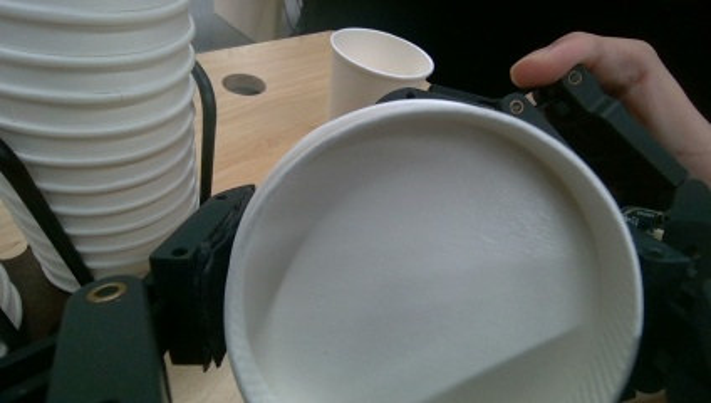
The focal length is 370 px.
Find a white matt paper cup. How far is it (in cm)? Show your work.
Position in the image: (436, 277)
Opposite edges: (233, 251), (634, 251)
Span in pixels = 634 − 233 = 401 px
Physical span ≈ 8.0 cm
Depth = focal length × physical span ÷ span in pixels = 370 × 8.0 ÷ 401 = 7.4 cm
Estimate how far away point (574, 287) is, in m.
0.08
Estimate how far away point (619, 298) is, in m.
0.07
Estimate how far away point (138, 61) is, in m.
0.13
